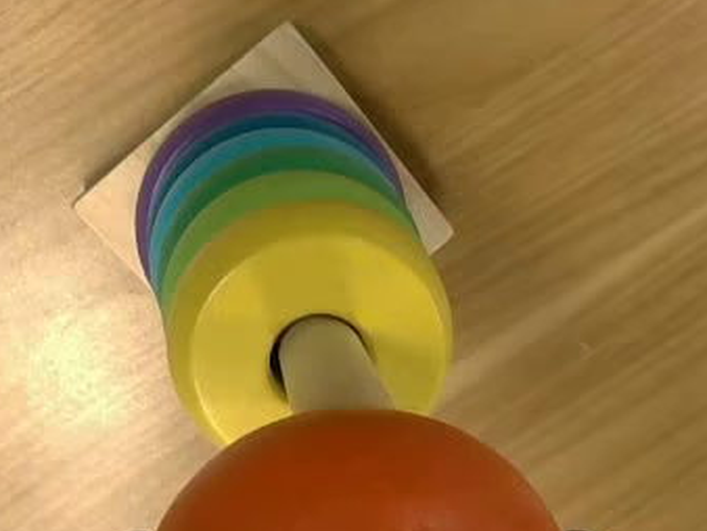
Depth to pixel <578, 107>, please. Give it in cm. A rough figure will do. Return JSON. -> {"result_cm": 28}
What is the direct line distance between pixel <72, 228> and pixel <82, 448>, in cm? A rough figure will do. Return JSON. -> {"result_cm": 8}
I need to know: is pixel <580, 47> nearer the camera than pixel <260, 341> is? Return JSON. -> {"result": false}
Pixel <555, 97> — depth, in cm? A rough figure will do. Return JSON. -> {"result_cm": 28}
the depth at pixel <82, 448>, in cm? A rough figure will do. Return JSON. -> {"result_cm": 28}
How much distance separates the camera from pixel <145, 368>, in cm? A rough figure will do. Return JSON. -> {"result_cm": 28}
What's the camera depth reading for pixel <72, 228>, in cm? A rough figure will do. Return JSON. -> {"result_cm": 26}
